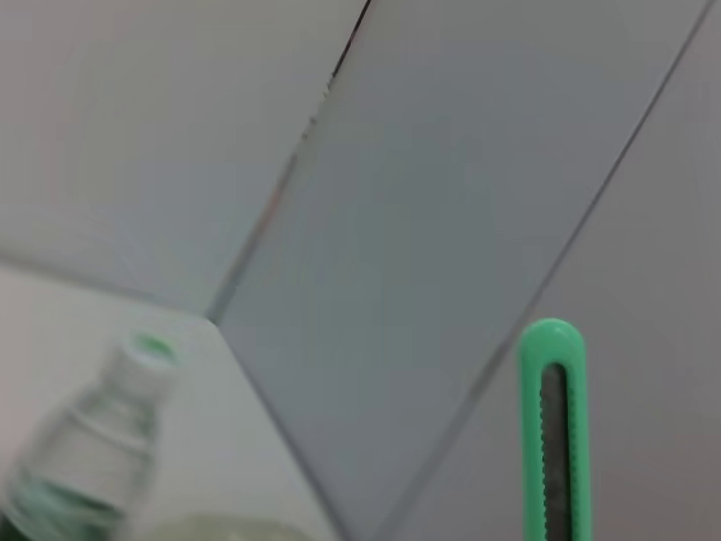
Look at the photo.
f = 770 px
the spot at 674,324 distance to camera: 47.2 centimetres
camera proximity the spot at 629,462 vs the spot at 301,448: the spot at 629,462
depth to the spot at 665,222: 49.5 centimetres
